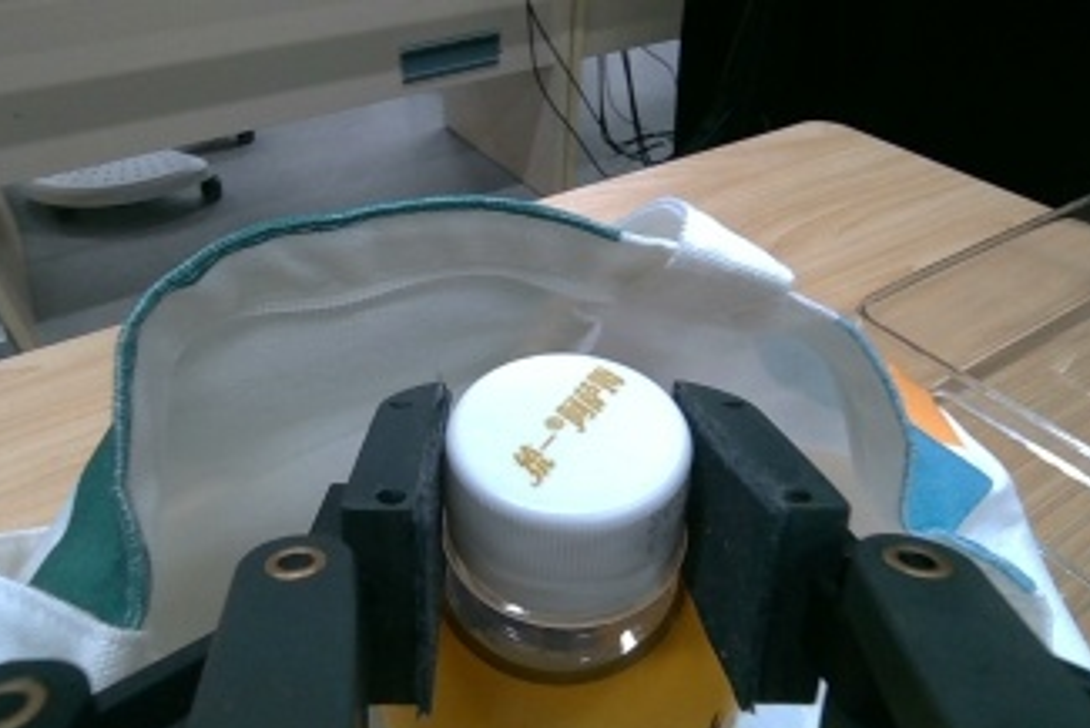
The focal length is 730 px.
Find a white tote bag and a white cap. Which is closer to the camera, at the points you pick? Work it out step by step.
White tote bag: pixel (327, 310), depth ≈ 14.4 cm
White cap: pixel (568, 434), depth ≈ 8.2 cm
Comparison: 8.2 < 14.4
Closer: white cap
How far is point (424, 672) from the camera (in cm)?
7.6
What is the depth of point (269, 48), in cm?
124.2
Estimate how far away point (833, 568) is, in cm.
7.2
